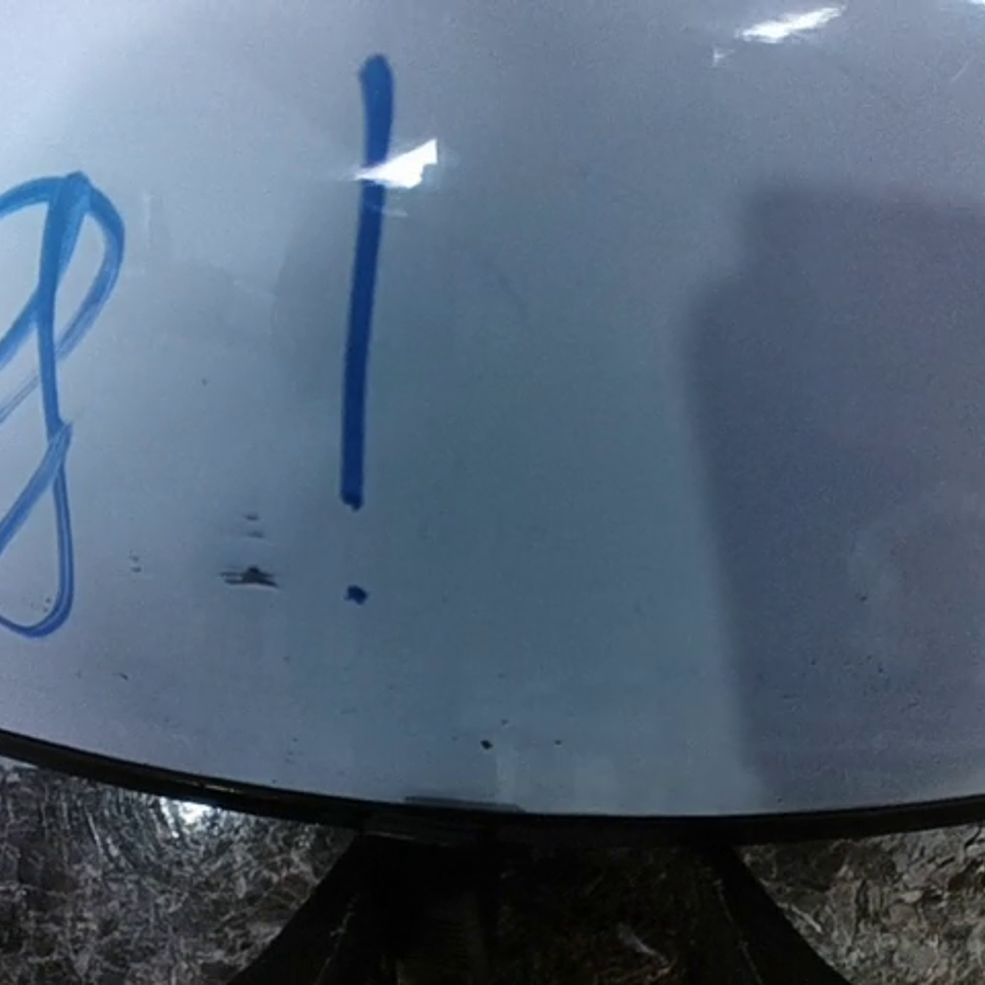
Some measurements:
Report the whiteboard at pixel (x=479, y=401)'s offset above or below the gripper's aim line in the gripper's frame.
Up: 0.057 m
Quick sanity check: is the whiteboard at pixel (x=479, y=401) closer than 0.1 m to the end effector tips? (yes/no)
Yes
